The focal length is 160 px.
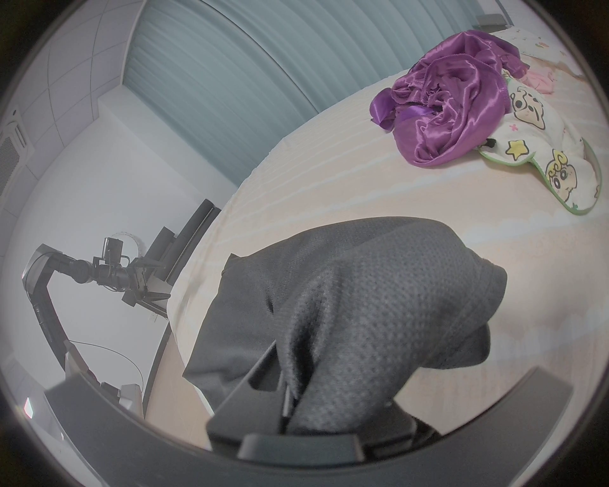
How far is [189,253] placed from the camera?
1.768 metres

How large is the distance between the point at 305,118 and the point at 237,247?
4.870ft

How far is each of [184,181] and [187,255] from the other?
3.247ft

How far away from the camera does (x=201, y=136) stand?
166.7cm

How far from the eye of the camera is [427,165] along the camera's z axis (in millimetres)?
139

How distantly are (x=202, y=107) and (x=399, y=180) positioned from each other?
7.355 feet

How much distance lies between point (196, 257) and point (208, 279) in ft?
1.024

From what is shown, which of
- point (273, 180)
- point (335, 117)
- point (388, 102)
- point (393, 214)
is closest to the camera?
point (393, 214)

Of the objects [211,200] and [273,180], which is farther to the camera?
[211,200]

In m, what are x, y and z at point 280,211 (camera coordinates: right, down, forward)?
(-0.045, -0.064, 0.313)

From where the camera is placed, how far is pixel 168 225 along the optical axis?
170.8 centimetres

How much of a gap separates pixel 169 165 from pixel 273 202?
2.318 metres

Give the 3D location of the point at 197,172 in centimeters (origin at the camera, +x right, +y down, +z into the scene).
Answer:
(-147.4, -99.6, 191.7)

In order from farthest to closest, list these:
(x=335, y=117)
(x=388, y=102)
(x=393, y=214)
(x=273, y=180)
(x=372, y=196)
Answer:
(x=335, y=117) > (x=273, y=180) > (x=388, y=102) > (x=372, y=196) > (x=393, y=214)

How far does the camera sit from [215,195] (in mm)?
2118

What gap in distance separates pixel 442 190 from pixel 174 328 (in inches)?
24.88

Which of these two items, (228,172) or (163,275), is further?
(228,172)

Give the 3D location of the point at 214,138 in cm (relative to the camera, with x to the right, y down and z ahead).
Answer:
(-112.1, -131.4, 167.7)

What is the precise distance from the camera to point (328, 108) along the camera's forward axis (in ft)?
2.961

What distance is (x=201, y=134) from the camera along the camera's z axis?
1.638 metres

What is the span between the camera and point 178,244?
170.8cm

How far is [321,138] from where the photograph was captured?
0.467m

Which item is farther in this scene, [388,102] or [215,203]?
[215,203]
